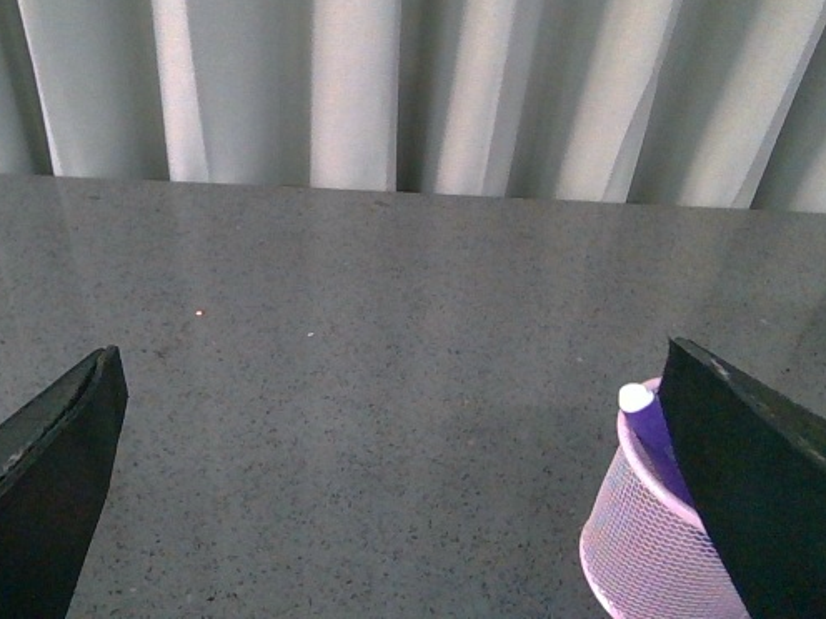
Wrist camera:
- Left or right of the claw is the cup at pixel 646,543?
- Right, judging by the image.
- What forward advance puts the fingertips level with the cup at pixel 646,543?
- 4 in along the approach axis.
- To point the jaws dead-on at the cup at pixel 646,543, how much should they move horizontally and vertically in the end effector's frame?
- Move the gripper 5 in to the right and 7 in down.
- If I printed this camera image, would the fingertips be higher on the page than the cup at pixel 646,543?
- Yes.
